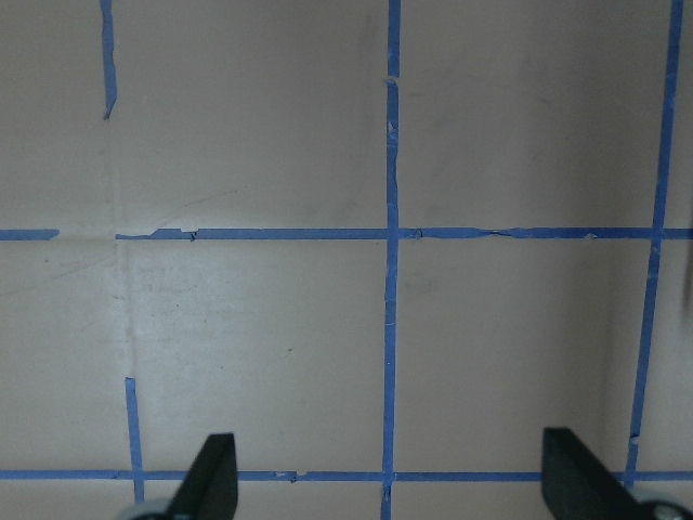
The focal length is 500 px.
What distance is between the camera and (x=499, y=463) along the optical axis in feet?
1.601

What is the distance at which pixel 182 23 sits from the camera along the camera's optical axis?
421 millimetres

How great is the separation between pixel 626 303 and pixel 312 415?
0.312 meters

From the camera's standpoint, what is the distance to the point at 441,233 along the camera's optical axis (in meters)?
0.451

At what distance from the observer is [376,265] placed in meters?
0.456

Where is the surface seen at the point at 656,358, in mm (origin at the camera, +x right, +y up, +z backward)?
(286, -95, -469)

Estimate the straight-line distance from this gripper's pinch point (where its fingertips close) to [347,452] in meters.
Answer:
0.353

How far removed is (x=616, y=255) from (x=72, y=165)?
494mm

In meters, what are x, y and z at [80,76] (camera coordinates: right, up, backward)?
(-0.234, 0.155, -0.429)

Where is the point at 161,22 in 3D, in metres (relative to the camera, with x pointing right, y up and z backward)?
(-0.161, 0.198, -0.421)

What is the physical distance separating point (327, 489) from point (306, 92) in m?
0.376

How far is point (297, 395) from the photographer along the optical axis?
47.8 cm

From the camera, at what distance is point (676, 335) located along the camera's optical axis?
0.465 metres

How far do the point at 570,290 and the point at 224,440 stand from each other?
1.306 ft

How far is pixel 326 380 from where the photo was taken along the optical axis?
0.475 m

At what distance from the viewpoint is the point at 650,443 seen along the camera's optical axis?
48.4 centimetres

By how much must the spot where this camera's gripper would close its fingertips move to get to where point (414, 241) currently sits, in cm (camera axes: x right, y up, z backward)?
(4.5, 7.4, -29.2)

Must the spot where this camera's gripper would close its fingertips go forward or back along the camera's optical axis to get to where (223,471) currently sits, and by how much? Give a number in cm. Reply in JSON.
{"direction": "back", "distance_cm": 2.9}

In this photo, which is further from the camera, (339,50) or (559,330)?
(559,330)

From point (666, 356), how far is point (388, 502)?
30.1 centimetres

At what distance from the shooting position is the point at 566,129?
17.11 inches

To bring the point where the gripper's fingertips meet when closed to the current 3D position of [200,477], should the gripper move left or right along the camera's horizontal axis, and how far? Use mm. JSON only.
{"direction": "left", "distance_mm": 47}

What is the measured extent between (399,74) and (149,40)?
213 millimetres

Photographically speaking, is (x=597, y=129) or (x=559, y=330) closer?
(x=597, y=129)

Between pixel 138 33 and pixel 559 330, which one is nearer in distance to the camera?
pixel 138 33
